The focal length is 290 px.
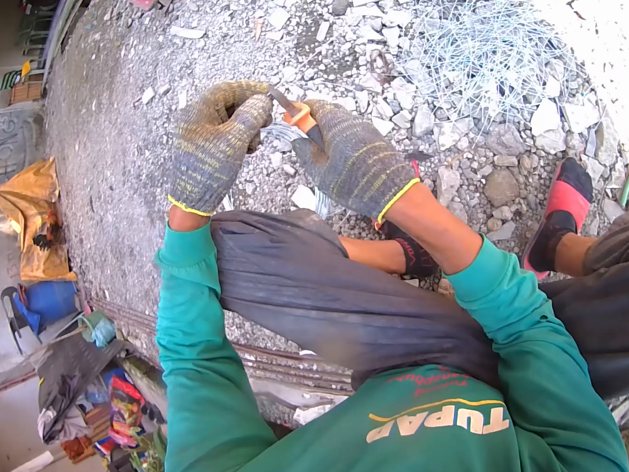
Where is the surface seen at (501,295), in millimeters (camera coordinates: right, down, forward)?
(199, 63, 252)

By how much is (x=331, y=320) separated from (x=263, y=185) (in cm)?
59.5

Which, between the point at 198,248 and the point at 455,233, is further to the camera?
the point at 198,248

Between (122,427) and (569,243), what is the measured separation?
3014mm

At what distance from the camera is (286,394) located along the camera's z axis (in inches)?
37.06

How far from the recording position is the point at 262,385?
102.7cm

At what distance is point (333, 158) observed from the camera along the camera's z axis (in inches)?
10.36

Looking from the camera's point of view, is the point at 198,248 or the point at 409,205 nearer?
the point at 409,205

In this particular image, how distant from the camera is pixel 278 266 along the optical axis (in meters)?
0.369

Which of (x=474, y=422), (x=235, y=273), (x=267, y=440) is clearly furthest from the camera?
(x=235, y=273)

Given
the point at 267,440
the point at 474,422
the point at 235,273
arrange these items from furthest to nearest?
the point at 235,273 > the point at 267,440 > the point at 474,422

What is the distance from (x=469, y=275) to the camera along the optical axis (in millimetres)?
264

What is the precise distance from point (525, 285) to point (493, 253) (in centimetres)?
5.6

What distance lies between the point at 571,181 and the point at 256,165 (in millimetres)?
858

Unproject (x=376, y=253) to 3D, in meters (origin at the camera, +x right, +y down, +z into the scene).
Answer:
(0.123, 0.036, 0.559)

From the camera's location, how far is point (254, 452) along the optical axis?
0.238m

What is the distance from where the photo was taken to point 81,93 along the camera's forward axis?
5.678ft

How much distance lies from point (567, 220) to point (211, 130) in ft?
1.989

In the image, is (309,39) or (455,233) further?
(309,39)

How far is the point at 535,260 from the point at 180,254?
632 millimetres

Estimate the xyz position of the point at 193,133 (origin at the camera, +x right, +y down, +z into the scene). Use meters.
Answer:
(-0.110, -0.093, 0.231)

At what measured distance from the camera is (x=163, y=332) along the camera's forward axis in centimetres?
31.5

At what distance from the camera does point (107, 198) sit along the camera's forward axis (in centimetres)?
165.8
